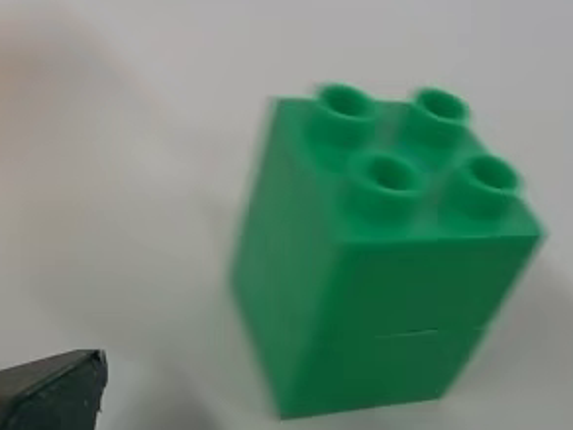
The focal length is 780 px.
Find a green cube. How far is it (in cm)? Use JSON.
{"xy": [379, 277], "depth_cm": 11.0}
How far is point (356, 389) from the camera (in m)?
0.129
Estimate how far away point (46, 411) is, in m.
0.079
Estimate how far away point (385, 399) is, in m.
0.134
